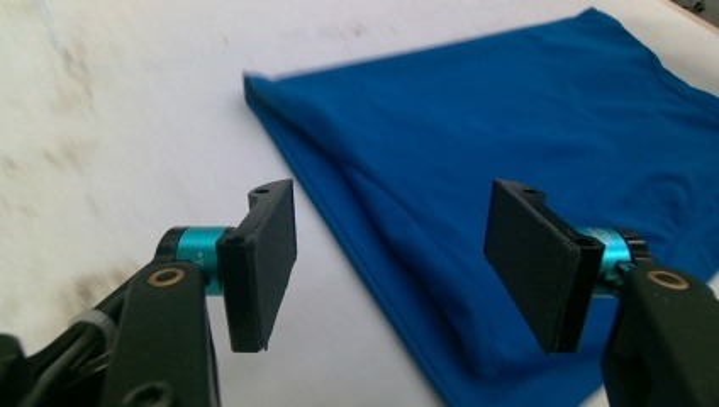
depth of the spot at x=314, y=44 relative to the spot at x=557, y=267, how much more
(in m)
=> 0.179 m
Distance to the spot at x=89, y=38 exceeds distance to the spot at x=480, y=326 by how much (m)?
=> 0.062 m
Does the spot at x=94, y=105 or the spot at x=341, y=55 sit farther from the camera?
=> the spot at x=341, y=55
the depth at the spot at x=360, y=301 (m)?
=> 0.154 m
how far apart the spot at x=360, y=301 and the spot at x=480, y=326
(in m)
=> 0.052 m
